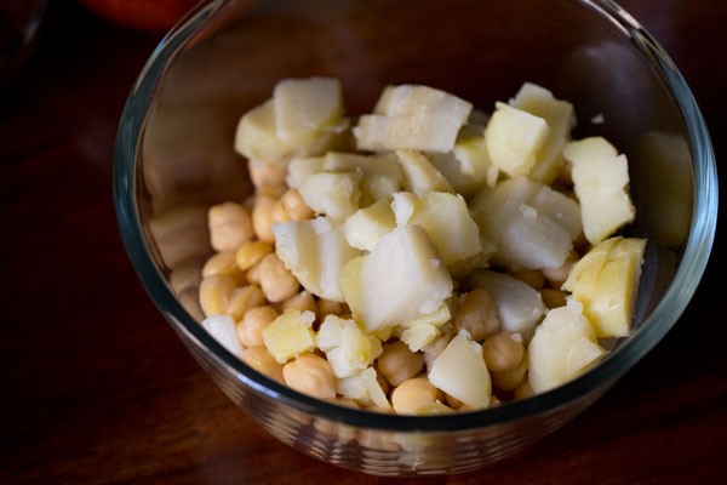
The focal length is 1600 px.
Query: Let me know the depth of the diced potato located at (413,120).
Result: That's 39.8 cm.
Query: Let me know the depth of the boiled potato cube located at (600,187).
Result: That's 38.8 cm.
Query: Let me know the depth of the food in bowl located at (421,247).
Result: That's 35.8 cm.
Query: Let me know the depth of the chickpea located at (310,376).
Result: That's 36.4 cm.
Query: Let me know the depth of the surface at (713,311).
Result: That's 40.2 cm.
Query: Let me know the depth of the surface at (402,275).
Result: That's 35.8 cm.
